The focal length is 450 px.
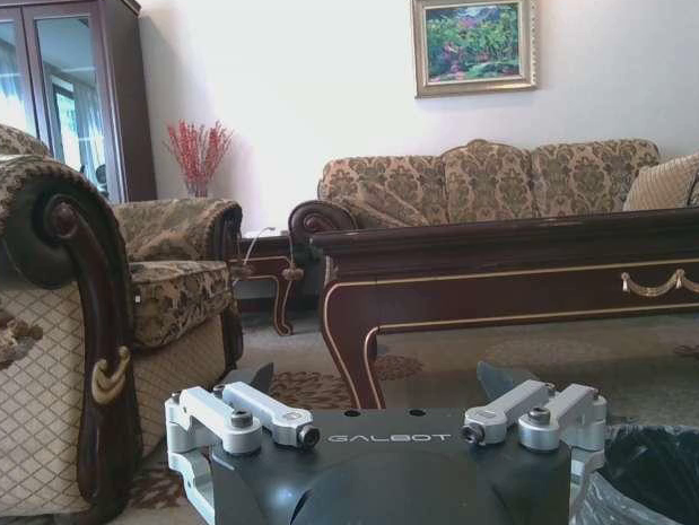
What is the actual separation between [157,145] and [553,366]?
8.778 ft

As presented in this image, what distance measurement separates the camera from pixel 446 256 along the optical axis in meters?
0.87

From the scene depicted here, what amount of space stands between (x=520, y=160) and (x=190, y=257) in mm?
2030

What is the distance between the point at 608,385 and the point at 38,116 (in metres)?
3.05

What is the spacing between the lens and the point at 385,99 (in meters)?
2.88

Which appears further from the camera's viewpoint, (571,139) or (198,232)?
(571,139)

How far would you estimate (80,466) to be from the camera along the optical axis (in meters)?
0.74

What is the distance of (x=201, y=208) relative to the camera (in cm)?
152.5

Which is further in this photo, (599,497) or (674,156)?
(674,156)

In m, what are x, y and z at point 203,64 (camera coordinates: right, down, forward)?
(-0.944, -1.281, 2.884)

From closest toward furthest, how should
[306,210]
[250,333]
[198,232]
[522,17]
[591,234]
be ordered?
[591,234] → [198,232] → [306,210] → [250,333] → [522,17]

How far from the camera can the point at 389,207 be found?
2178 millimetres

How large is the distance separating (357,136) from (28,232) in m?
2.44

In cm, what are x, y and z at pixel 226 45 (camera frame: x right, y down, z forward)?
(-79.5, -140.0, 287.3)

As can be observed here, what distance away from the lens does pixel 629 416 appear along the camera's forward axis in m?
1.08

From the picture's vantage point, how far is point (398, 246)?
0.85m

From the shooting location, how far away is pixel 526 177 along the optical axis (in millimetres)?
2620

